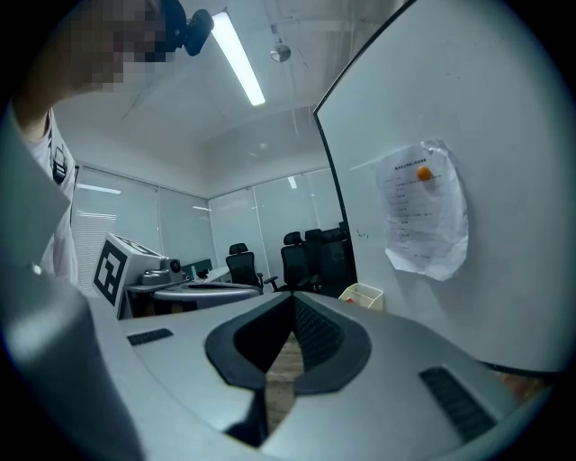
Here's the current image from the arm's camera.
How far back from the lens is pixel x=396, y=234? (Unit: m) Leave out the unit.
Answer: 0.30
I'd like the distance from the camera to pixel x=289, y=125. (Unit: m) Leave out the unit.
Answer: 2.48
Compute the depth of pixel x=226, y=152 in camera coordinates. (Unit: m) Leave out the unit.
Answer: 2.72
